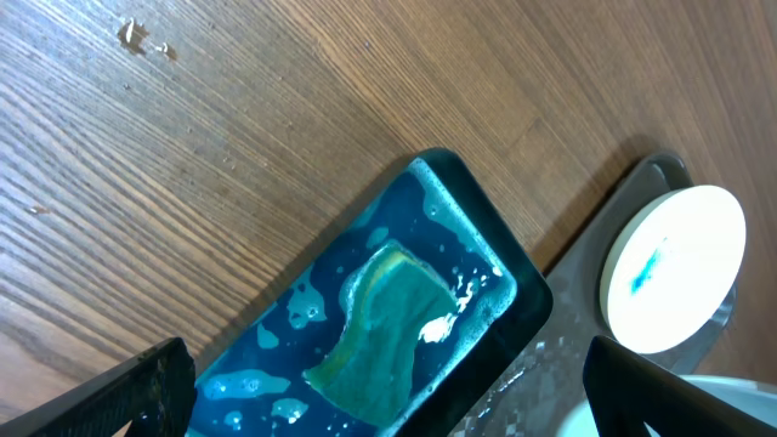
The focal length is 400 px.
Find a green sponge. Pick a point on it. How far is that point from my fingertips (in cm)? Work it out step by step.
Where the fingertips would meet: at (385, 358), depth ≈ 9.5 cm
Green sponge: at (389, 322), depth ≈ 27.0 cm
Forward = object depth − fingertip depth = 27.0 − 9.5 = 17.5 cm
Right of the fingertips ≈ 0.1 cm
Down from the fingertips ≈ 3.7 cm
Distance = √(forward² + right² + down²) = √(17.5² + 0.1² + 3.7²) = 17.9 cm
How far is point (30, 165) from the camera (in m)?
0.202
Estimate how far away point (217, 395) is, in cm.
26.3
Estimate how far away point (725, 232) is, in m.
0.414
